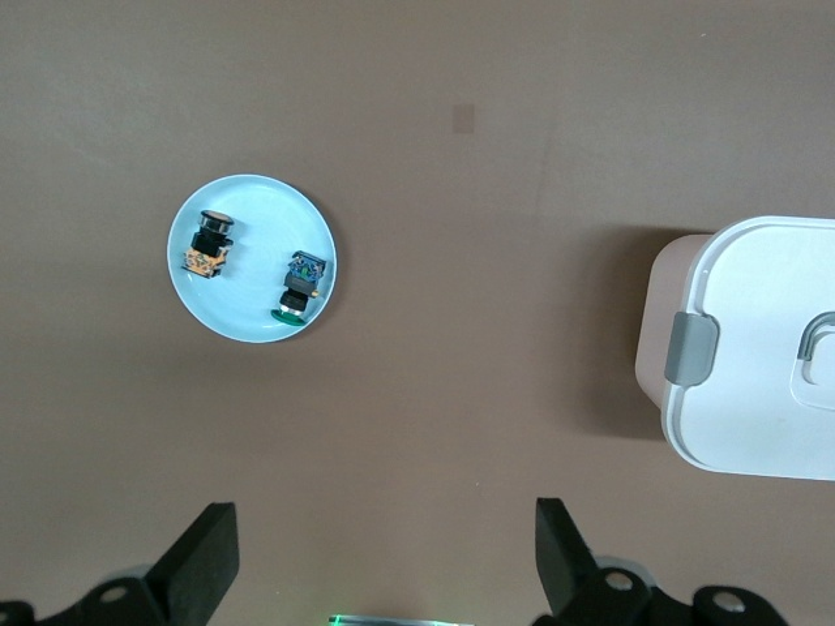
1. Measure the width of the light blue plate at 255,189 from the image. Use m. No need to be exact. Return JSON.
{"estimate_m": 0.19}
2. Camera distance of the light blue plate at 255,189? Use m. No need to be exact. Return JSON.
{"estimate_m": 0.55}
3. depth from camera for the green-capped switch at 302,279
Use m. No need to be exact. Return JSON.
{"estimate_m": 0.55}
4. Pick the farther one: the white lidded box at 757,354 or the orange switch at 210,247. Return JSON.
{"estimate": "orange switch"}
